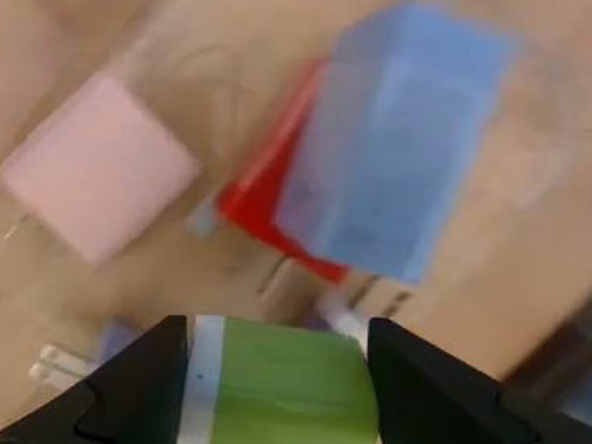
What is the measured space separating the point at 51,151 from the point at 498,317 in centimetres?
18.3

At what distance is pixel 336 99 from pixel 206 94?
0.058 meters

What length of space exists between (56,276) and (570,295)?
20.7 cm

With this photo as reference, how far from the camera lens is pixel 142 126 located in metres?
0.141

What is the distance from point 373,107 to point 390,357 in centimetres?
5.2

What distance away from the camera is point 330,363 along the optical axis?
0.333 ft

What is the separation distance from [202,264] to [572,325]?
0.524ft

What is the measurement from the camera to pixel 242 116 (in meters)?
0.178

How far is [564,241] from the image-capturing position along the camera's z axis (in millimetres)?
223

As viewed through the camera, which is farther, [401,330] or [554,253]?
[554,253]

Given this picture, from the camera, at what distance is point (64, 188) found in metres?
0.138

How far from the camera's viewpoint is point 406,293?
0.685 ft

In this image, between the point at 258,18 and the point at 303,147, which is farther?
the point at 258,18

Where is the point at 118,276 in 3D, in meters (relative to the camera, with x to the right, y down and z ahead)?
(-0.064, 0.019, 0.177)

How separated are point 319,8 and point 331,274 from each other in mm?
92

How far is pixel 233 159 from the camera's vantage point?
0.590 feet

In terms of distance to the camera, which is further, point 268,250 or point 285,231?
point 268,250

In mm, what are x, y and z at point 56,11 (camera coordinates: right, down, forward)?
(-75, -66, 156)

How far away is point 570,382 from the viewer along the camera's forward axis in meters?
0.233

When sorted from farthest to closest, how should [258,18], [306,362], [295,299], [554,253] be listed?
[554,253] > [295,299] > [258,18] > [306,362]

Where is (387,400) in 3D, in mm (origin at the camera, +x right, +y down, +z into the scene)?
(16, 32, 93)

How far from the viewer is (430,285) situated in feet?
0.692

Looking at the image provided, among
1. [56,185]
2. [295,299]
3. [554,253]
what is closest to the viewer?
[56,185]
